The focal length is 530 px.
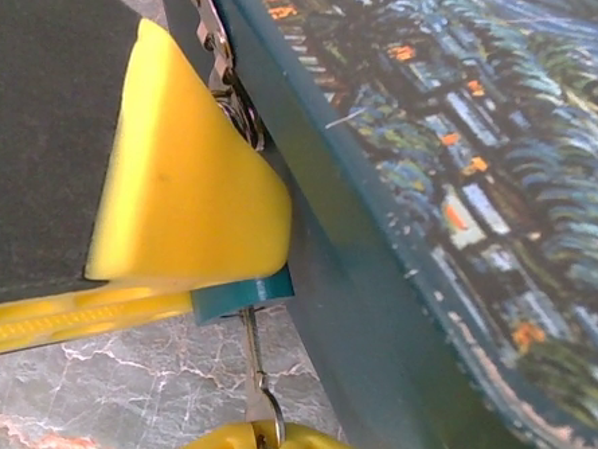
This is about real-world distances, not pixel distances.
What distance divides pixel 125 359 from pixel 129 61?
12.9cm

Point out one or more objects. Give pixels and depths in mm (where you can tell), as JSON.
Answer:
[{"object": "padlock", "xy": [238, 293], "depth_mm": 87}, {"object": "key", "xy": [257, 363]}, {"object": "tin", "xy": [480, 164]}]

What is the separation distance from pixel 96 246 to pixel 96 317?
29 mm

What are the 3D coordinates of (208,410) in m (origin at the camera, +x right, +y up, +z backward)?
(-0.027, -0.057, -0.156)

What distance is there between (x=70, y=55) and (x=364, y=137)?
3.6 cm

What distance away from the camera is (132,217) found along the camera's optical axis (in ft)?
0.198

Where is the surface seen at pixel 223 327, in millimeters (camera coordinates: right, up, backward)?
(-25, -34, -169)

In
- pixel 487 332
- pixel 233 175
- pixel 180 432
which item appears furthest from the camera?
pixel 180 432

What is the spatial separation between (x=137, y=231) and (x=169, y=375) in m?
0.117

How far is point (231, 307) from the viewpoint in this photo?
0.088 metres

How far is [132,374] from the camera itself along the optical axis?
0.552 feet

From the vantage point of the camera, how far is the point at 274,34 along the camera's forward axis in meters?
0.072

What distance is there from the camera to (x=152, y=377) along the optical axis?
0.166 metres

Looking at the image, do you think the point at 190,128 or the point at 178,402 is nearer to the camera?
the point at 190,128

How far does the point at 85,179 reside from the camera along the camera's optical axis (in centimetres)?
5.9

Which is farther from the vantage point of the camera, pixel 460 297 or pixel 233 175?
pixel 233 175

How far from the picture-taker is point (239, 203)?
0.078 m

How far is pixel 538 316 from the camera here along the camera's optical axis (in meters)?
0.051
